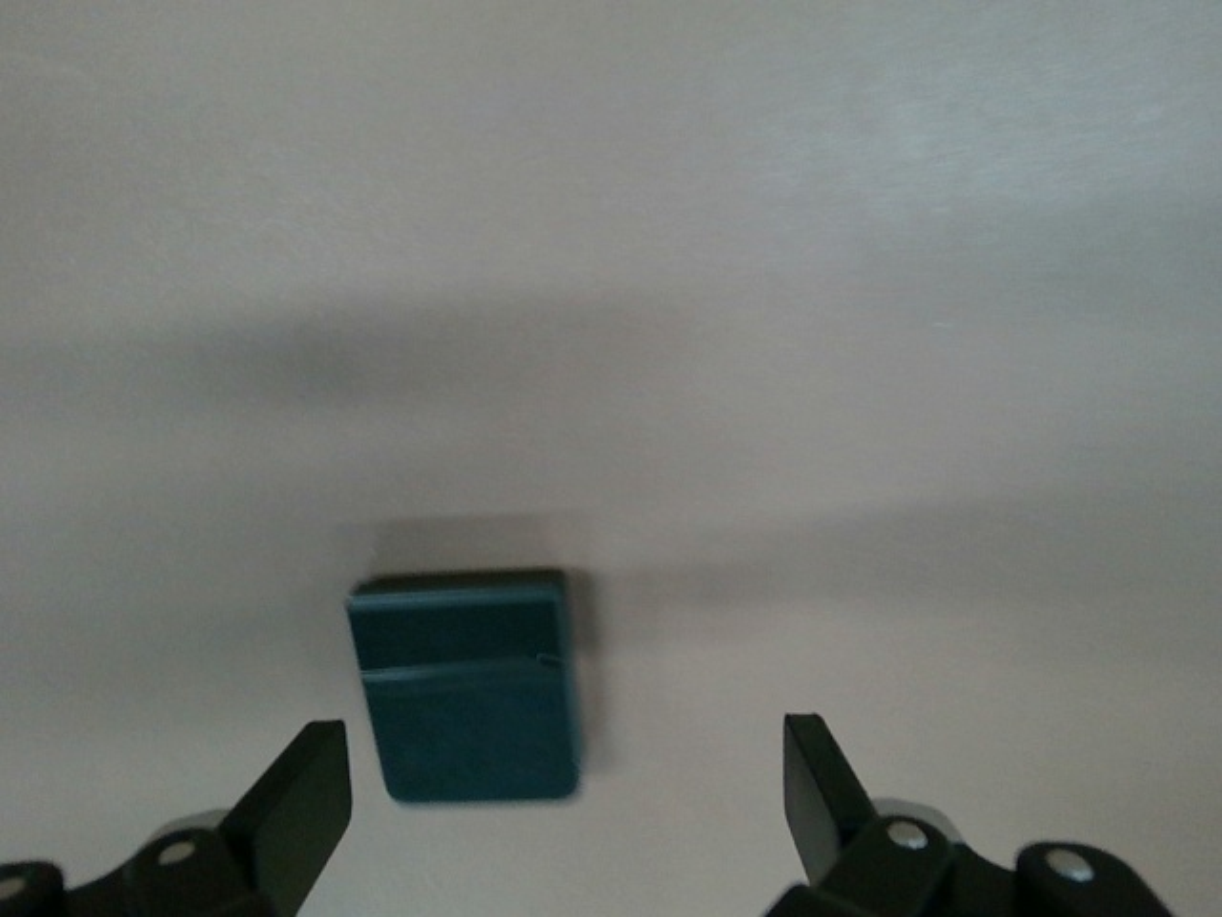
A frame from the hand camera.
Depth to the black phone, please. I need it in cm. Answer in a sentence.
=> The black phone sits about 24.1 centimetres away.
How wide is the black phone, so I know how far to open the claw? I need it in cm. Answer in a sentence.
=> My estimate is 6.9 centimetres.
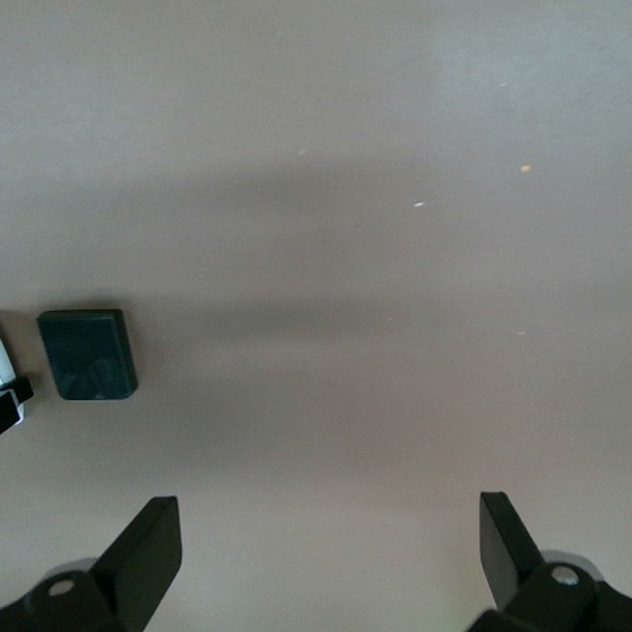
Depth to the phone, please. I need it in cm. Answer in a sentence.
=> The phone sits about 44.9 centimetres away.
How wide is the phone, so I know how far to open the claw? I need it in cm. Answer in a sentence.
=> My estimate is 7.8 centimetres.
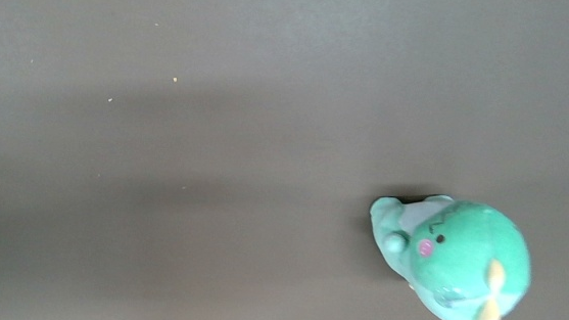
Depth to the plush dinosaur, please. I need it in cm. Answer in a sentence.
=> The plush dinosaur sits about 35.3 centimetres away.
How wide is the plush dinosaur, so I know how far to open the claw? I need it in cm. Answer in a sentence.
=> My estimate is 14.8 centimetres.
